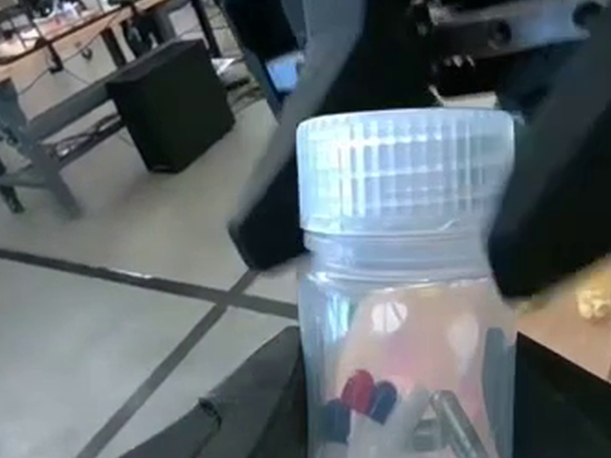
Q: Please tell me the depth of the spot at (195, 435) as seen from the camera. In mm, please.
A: 67
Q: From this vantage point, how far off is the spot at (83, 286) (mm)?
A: 2730
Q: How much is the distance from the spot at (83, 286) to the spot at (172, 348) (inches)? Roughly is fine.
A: 31
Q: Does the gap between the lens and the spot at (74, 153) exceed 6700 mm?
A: nope
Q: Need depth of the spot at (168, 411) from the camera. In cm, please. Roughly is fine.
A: 190
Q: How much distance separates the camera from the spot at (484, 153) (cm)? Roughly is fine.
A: 9
